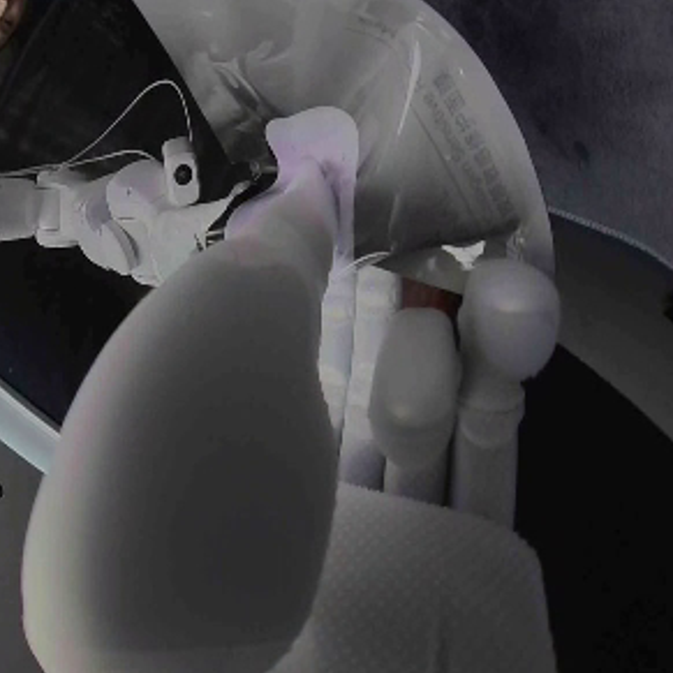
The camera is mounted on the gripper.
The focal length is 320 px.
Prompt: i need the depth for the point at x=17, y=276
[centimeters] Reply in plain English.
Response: From the viewpoint of this photo, the point at x=17, y=276 is 89.1 centimeters away.

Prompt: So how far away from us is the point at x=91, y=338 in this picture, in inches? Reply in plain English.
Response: Looking through the camera, the point at x=91, y=338 is about 45.2 inches away.

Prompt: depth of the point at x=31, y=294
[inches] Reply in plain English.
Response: In this image, the depth of the point at x=31, y=294 is roughly 37.3 inches.

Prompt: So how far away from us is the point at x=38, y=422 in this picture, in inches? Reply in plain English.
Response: The point at x=38, y=422 is at a depth of 45.4 inches.

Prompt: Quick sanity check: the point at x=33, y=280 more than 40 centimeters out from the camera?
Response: yes

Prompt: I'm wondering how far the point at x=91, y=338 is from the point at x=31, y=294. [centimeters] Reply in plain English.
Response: From the point at x=31, y=294 to the point at x=91, y=338 it is 34.0 centimeters.

